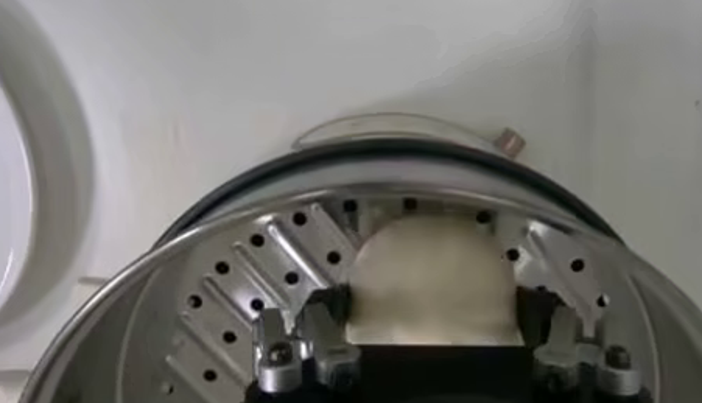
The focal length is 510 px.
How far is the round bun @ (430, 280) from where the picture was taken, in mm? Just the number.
184

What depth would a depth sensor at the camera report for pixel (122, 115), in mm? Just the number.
382

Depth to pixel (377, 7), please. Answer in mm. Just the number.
349

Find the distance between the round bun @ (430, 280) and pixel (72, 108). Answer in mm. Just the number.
315

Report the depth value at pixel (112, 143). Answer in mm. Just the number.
389

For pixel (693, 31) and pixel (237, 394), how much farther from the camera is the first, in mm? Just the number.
63

